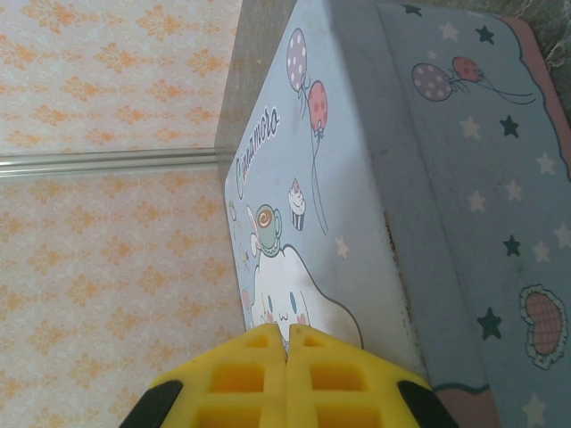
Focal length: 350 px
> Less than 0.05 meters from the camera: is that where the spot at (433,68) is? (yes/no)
No
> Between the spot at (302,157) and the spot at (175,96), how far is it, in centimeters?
Approximately 56.3 centimeters
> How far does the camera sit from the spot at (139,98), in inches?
Approximately 23.2 inches
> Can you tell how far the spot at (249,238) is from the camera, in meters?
Approximately 0.176 meters
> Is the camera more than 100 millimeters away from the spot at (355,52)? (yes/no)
No
